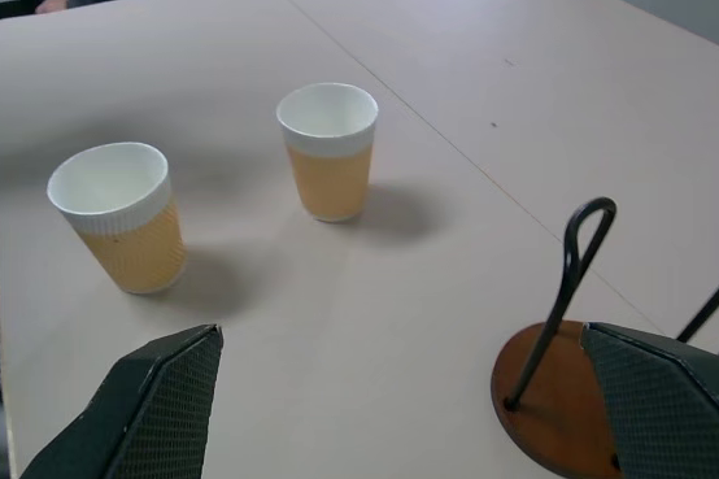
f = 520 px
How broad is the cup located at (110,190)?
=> 2.5 in.
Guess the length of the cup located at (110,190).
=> 3.9 in.
